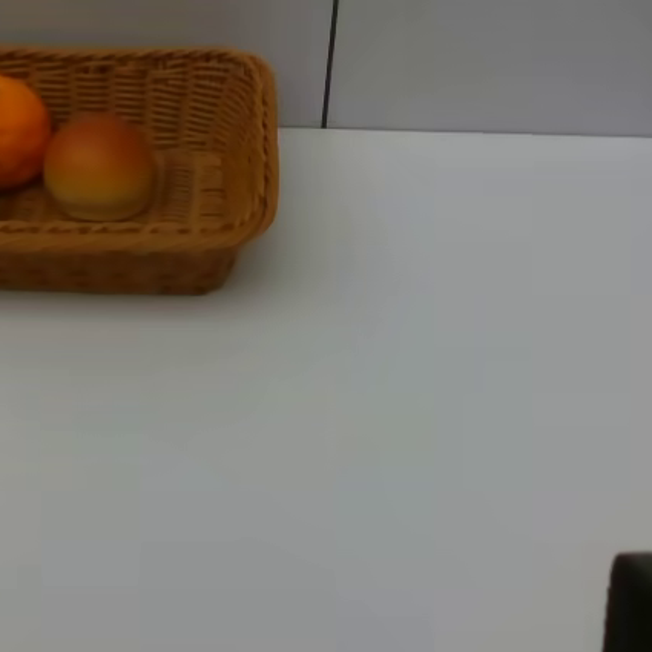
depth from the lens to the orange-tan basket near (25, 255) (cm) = 50.7
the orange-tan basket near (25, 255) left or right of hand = left
